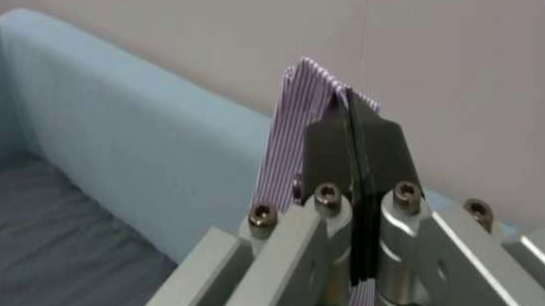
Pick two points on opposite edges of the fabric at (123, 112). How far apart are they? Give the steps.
Actual size ≈ 40.9 cm
Opposite edges: (85, 192), (147, 63)
Apparent size = sqrt((147 - 85)^2 + (192 - 63)^2) = 143 px
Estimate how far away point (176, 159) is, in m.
0.79
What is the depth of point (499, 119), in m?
0.54
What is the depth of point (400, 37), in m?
0.58
